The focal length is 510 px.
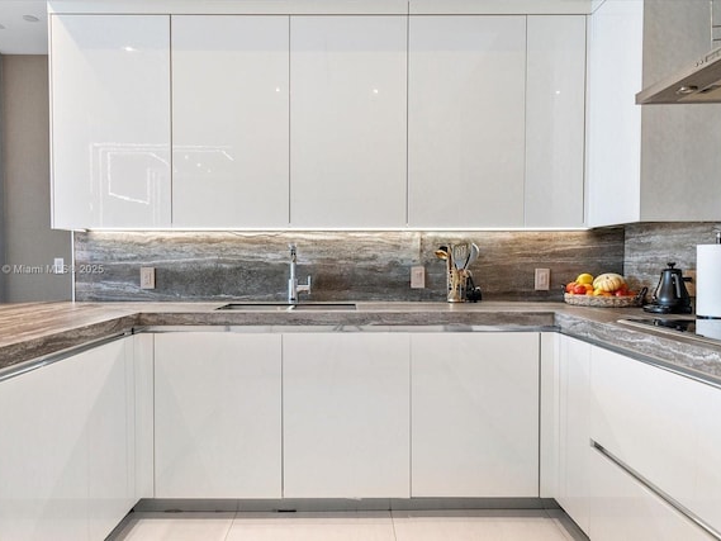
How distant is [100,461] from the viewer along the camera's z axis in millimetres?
1728

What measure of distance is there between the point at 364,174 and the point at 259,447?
1.31m

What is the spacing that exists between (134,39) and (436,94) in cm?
145

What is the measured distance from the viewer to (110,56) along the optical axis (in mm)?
2384

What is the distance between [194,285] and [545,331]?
1755 mm

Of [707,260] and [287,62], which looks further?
[287,62]

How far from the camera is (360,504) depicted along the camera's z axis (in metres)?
2.23

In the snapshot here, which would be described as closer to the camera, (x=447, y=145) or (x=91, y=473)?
(x=91, y=473)

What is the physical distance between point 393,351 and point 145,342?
102 centimetres

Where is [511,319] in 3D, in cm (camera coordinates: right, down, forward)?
(62, 20, 212)

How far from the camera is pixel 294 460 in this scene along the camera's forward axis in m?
2.11

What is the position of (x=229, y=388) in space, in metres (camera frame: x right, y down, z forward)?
(-0.54, 0.49, 2.10)

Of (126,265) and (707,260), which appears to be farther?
(126,265)

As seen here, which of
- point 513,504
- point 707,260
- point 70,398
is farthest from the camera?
point 513,504

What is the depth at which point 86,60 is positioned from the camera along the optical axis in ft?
7.80

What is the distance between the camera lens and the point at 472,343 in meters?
2.13

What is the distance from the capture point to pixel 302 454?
212 cm

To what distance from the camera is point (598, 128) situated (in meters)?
2.39

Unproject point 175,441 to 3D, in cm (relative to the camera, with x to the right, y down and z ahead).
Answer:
(-76, 70, 209)

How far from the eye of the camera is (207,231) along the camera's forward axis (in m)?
2.69

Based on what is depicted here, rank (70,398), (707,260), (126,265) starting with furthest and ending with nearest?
1. (126,265)
2. (707,260)
3. (70,398)

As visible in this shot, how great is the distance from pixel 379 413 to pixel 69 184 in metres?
1.80

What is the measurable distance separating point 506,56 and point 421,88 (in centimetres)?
43
